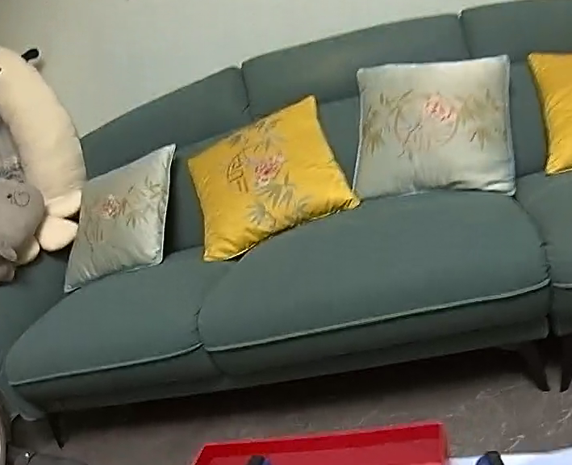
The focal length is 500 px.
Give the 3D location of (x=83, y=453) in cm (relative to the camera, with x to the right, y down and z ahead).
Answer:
(-64.9, 63.2, 133.0)

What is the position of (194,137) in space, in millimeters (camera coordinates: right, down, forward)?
(-307, -321, 1629)

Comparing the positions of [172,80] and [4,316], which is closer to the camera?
[4,316]

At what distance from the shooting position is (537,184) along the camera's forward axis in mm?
1049

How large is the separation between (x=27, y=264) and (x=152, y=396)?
69.3 centimetres

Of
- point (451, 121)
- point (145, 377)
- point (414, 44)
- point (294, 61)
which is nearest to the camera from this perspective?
point (145, 377)

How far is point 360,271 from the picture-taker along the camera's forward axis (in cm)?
93.8

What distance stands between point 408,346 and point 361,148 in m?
0.613

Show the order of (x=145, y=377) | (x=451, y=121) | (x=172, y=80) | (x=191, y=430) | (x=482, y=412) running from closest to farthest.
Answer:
1. (x=482, y=412)
2. (x=145, y=377)
3. (x=451, y=121)
4. (x=191, y=430)
5. (x=172, y=80)

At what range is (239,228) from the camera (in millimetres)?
1292

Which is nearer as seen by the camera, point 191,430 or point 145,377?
point 145,377

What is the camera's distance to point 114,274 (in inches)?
56.56

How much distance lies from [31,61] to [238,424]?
171.1 centimetres

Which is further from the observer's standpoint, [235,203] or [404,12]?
[404,12]

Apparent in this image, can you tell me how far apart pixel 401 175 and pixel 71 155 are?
1302mm

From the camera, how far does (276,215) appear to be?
127.0 cm

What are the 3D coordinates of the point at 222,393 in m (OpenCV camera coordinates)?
(-0.194, 0.459, 1.388)

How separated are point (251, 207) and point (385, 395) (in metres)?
0.582

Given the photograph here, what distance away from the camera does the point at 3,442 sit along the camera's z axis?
1.214m

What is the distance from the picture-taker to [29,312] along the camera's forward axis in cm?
139.5

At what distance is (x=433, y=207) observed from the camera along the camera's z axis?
108.0 cm

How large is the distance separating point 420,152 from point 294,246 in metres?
0.389

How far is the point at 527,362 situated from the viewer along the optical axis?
0.948 meters
